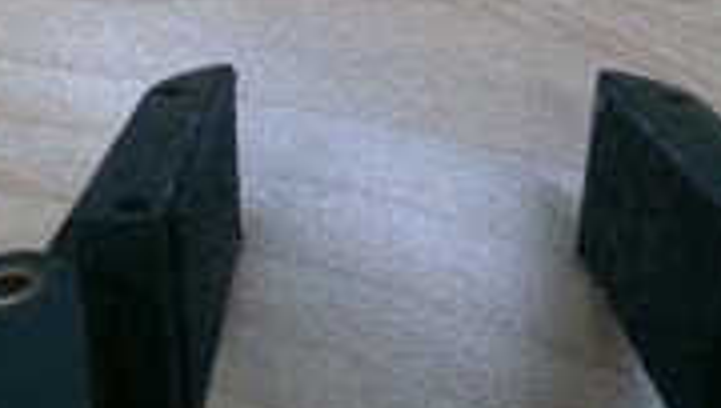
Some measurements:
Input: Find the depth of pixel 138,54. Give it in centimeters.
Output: 11.9
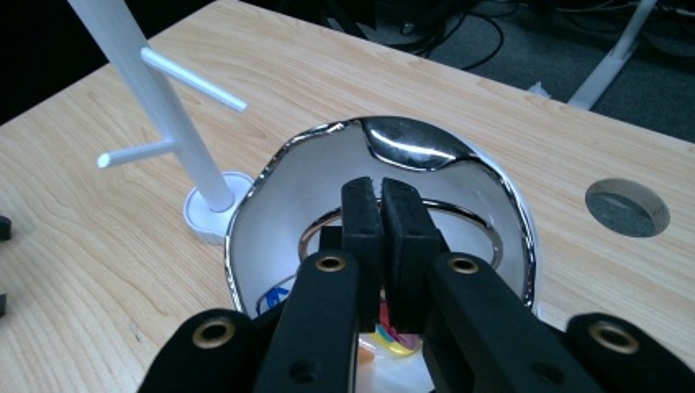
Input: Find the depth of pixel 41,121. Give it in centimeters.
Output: 38.7
